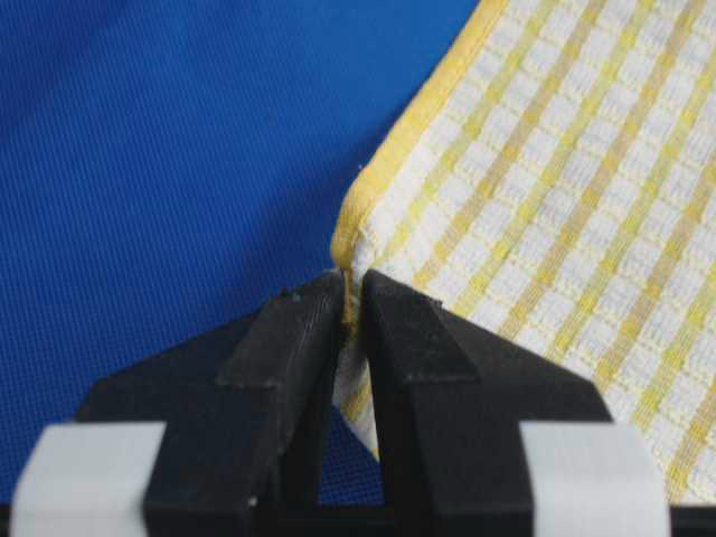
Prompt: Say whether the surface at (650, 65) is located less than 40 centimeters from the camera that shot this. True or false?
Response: True

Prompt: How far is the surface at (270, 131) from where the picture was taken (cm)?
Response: 20.7 centimeters

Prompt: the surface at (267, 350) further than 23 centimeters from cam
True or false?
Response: False

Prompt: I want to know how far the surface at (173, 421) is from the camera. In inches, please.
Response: 3.4 inches

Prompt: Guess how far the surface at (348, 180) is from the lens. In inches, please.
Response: 7.9 inches

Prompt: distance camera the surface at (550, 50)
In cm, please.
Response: 21.5 centimeters

